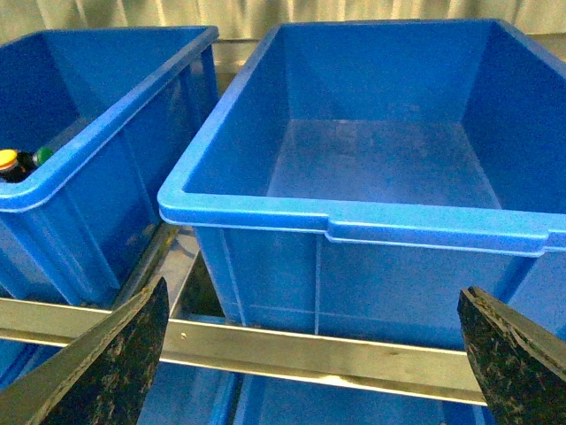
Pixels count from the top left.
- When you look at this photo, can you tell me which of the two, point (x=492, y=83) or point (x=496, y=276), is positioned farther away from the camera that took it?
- Point (x=492, y=83).
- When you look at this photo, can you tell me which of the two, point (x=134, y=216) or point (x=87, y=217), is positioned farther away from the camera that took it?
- Point (x=134, y=216).
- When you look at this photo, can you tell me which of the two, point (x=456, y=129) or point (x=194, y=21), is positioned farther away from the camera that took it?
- Point (x=194, y=21).
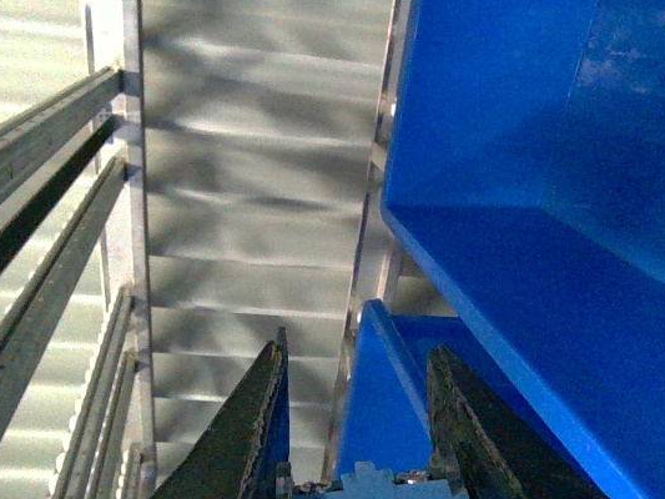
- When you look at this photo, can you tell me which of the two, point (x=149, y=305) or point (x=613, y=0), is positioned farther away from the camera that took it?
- Point (x=149, y=305).
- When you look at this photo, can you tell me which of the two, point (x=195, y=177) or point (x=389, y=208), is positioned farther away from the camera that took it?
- Point (x=195, y=177).
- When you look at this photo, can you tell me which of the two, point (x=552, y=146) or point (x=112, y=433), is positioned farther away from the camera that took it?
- Point (x=112, y=433).
